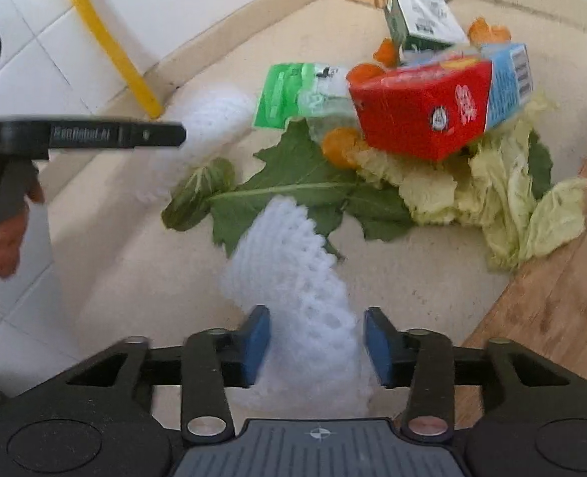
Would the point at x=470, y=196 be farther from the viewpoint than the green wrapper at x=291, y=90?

nope

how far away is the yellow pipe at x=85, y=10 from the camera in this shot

30.7 cm

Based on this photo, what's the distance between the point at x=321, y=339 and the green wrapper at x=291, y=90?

20.8 cm

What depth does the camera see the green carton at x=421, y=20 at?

25.2 cm

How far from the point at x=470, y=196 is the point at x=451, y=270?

4.4 cm

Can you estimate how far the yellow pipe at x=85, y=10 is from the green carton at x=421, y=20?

34.8 cm

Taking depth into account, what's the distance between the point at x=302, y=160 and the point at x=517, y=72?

16.4 cm

